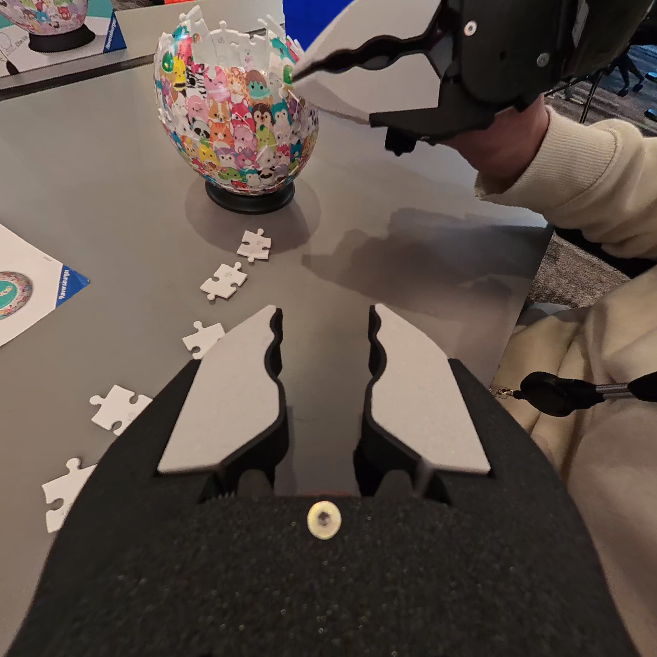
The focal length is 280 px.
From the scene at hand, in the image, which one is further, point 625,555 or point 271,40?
point 271,40

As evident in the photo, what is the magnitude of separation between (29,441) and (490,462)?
233 mm

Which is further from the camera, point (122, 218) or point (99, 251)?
point (122, 218)

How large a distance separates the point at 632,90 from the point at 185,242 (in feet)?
15.29

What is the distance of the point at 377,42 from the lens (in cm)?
16.2

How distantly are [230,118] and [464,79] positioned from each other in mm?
146

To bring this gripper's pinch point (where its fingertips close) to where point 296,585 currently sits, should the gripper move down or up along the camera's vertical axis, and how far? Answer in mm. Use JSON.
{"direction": "down", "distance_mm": 49}

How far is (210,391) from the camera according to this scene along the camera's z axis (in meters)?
0.08

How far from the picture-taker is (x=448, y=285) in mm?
266

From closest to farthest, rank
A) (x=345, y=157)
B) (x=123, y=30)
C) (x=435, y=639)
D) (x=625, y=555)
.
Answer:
(x=435, y=639)
(x=625, y=555)
(x=345, y=157)
(x=123, y=30)

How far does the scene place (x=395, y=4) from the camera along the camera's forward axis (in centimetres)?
15.3

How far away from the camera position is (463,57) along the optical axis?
152 millimetres

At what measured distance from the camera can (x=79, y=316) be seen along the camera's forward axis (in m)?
0.20

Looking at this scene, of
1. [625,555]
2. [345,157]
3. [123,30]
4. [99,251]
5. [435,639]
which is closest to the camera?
[435,639]

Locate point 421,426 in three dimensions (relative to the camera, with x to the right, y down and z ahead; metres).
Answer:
(0.024, 0.025, 0.070)

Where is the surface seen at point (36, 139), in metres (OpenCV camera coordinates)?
(-0.299, -0.194, 0.282)

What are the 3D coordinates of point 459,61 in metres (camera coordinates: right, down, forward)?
(0.073, -0.150, 0.155)

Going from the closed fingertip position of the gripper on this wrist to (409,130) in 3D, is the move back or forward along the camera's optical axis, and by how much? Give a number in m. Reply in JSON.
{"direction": "forward", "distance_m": 0.027}

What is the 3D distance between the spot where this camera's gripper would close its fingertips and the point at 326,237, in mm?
154

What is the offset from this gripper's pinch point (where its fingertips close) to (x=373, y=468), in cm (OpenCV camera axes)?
(3.1, 10.0, 3.5)

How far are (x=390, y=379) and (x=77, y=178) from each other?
353 mm

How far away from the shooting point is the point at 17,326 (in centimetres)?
18.9

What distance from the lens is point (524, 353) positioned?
0.27m

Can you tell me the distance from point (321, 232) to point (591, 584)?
0.27 metres

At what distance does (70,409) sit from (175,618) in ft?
0.62

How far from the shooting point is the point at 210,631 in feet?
0.12

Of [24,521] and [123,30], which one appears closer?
[24,521]
